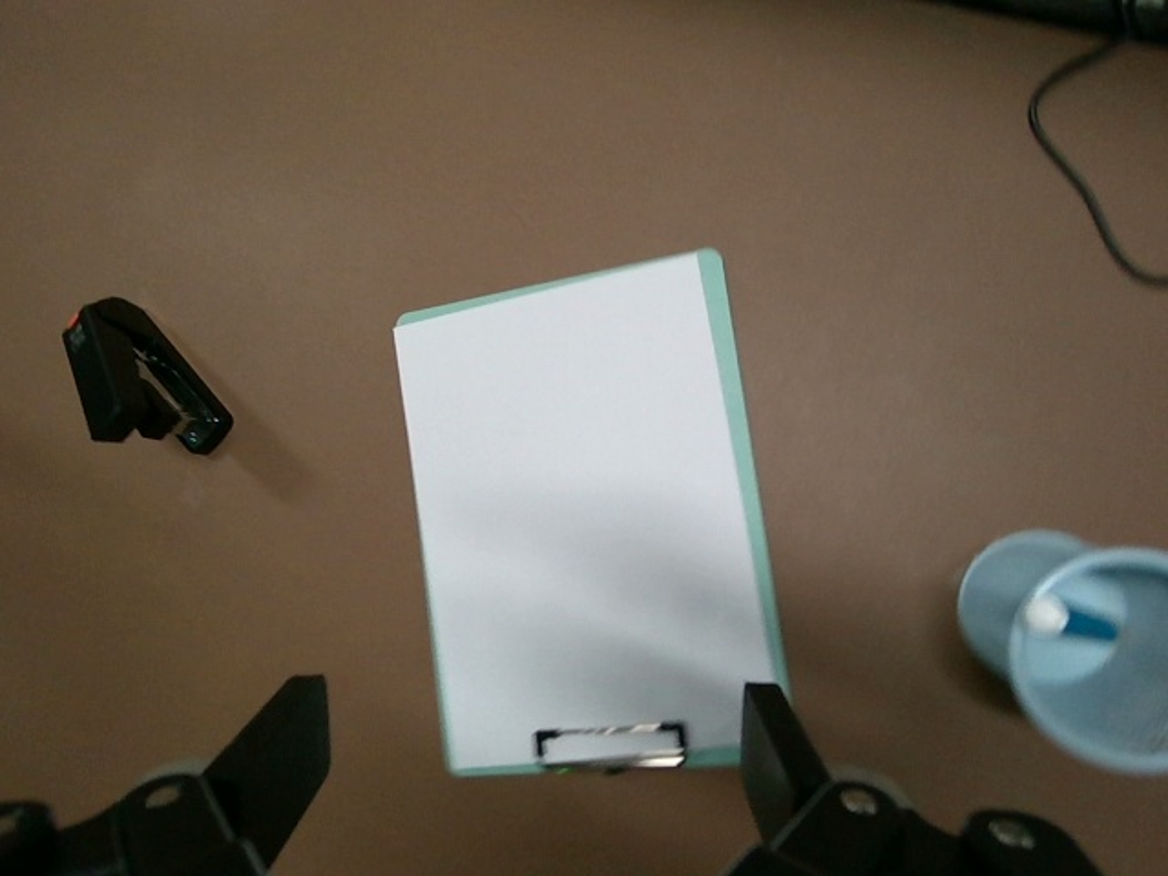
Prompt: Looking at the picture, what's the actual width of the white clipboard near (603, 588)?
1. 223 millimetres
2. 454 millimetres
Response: 1

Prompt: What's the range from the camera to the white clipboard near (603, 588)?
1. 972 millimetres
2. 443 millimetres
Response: 2

